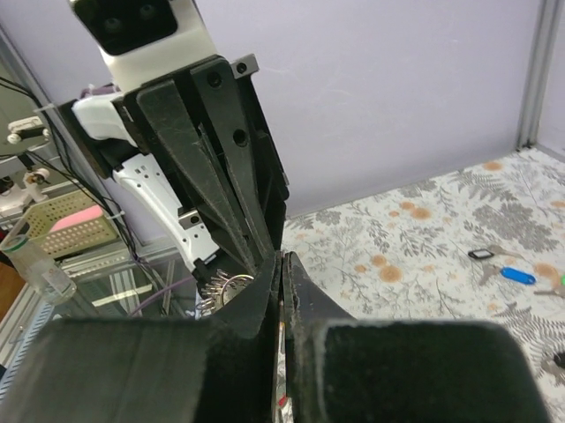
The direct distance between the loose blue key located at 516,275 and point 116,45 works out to 24.6 inches.
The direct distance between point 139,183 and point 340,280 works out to 14.9 inches.
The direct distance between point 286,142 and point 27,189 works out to 40.7 inches.
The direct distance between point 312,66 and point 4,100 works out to 64.8 inches.
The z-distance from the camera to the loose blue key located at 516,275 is 21.7 inches.
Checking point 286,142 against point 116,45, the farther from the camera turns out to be point 286,142.
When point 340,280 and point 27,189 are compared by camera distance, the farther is point 27,189.
